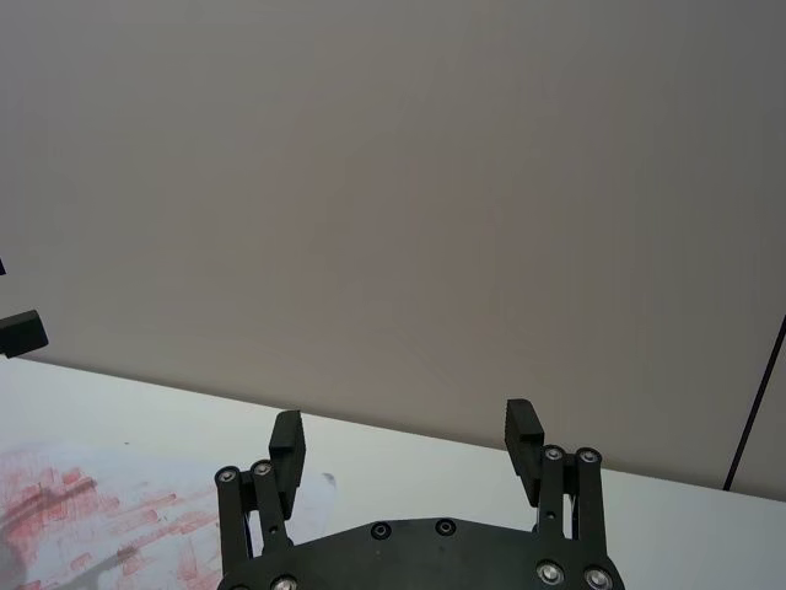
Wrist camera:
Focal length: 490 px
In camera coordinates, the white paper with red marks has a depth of 0.359 m.
